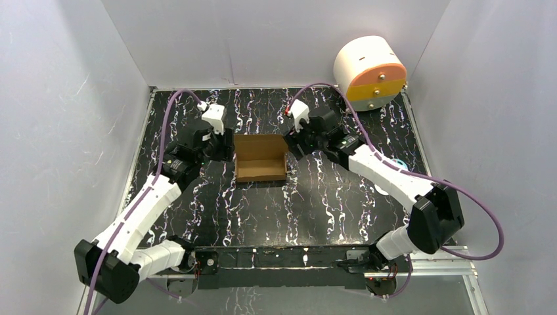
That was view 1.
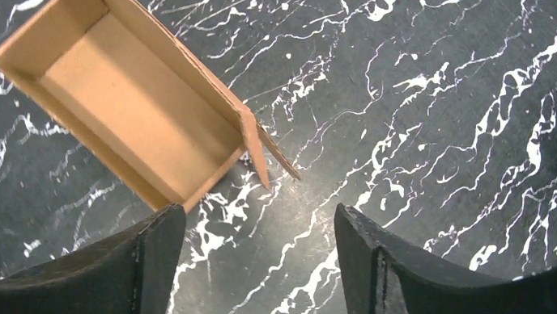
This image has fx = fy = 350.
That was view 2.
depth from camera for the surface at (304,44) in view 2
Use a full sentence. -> The photo places the surface at (304,44) in view 2 at a depth of 13.3 inches.
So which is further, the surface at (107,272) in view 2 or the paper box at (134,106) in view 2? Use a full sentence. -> Comparing how far the surface at (107,272) in view 2 and the paper box at (134,106) in view 2 are from the camera, the farther is the paper box at (134,106) in view 2.
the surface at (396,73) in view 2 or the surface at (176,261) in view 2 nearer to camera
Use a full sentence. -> In the depth comparison of the surface at (396,73) in view 2 and the surface at (176,261) in view 2, the closer one is the surface at (176,261) in view 2.
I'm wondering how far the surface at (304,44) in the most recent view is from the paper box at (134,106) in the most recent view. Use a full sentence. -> The distance of the paper box at (134,106) in the most recent view from the surface at (304,44) in the most recent view is about 6.6 inches.
